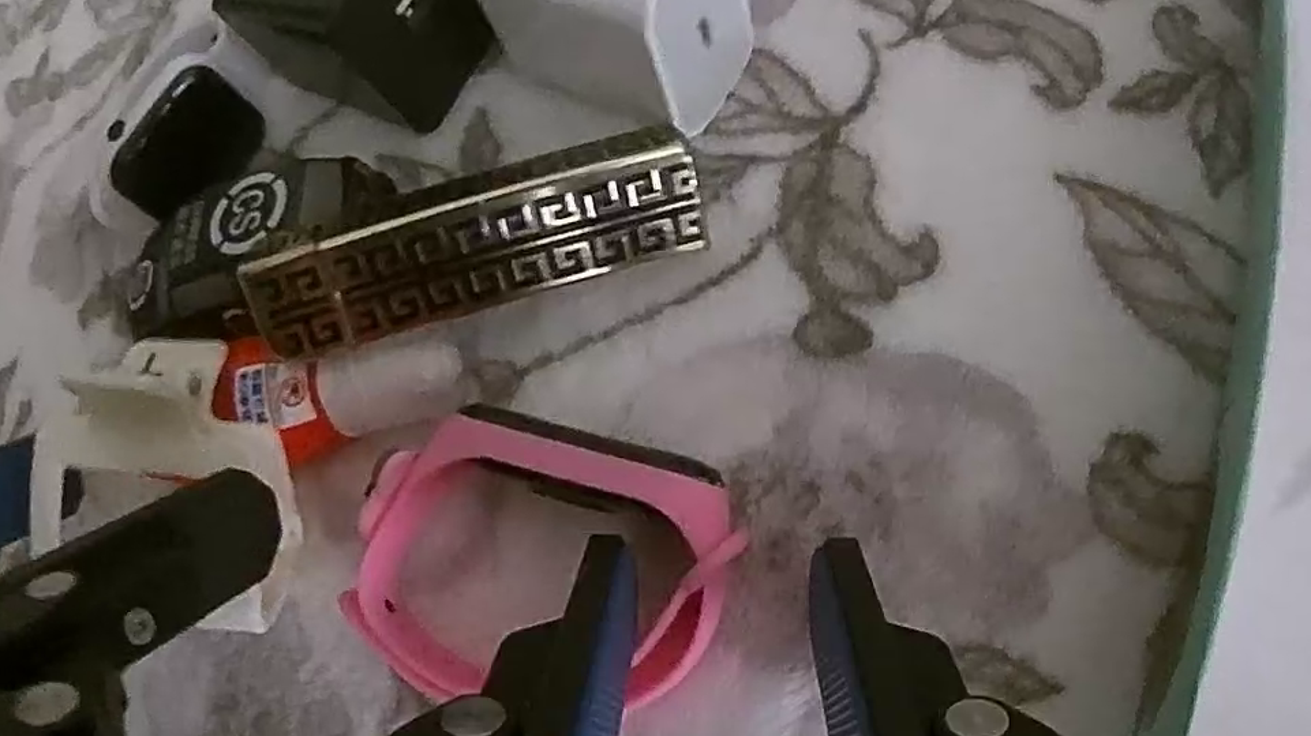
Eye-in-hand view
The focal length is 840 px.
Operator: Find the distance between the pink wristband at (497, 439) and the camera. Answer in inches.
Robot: I'd say 5.1 in.
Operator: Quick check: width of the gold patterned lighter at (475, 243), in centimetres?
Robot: It measures about 2.2 cm.
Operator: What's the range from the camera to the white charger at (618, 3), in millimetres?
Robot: Roughly 125 mm.
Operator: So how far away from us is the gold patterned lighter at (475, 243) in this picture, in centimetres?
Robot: Looks like 13.2 cm.
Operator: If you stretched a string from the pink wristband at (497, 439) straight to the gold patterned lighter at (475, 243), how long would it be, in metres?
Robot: They're about 0.032 m apart.
